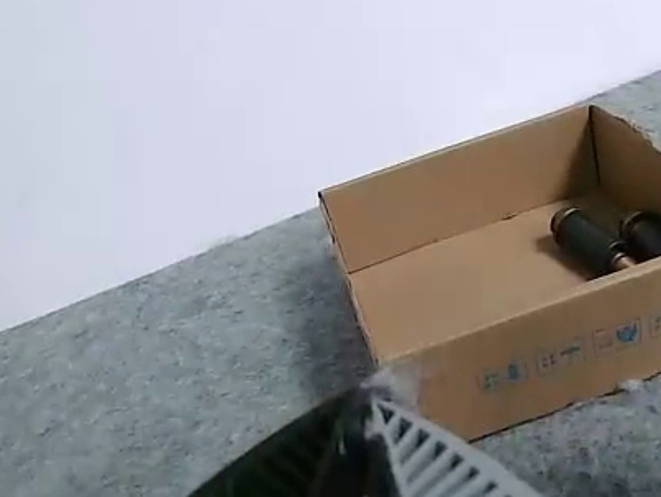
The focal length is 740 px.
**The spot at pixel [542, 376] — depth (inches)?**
approximately 10.4 inches

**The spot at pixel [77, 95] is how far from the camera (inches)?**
approximately 16.6 inches

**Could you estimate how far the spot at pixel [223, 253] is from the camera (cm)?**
approximately 47.4 centimetres

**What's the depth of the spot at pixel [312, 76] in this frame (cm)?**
approximately 45.3 centimetres

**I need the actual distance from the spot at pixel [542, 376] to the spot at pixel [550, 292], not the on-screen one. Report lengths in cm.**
approximately 7.8 centimetres

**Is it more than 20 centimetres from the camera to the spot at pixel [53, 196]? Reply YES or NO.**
YES

